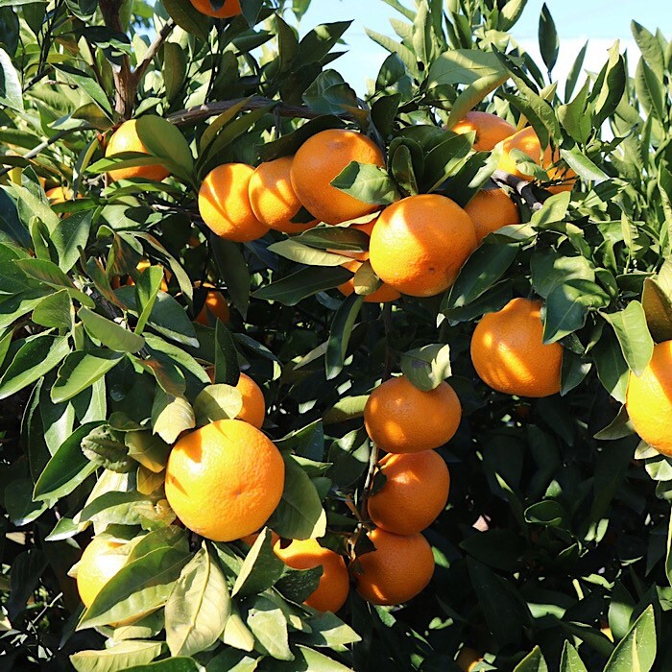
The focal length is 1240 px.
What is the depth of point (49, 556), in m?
1.054
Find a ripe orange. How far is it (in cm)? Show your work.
Pixel: (225, 479)
Edges: (189, 528), (260, 432)
Size in the image = sqrt((260 - 189)^2 + (528 - 432)^2) = 119 px
Real size: about 7.4 cm
Distance from the camera = focal length * real size / size in the image = 1240 * 7.4 / 119 = 77.1 cm
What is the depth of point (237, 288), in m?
1.043
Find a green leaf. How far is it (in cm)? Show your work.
Pixel: (137, 587)
Edges: (78, 629), (187, 551)
Size in the image = sqrt((187 - 78)^2 + (629 - 551)^2) = 134 px
Real size: about 8.2 cm
Distance from the camera = focal length * real size / size in the image = 1240 * 8.2 / 134 = 75.9 cm
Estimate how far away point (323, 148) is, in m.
0.868
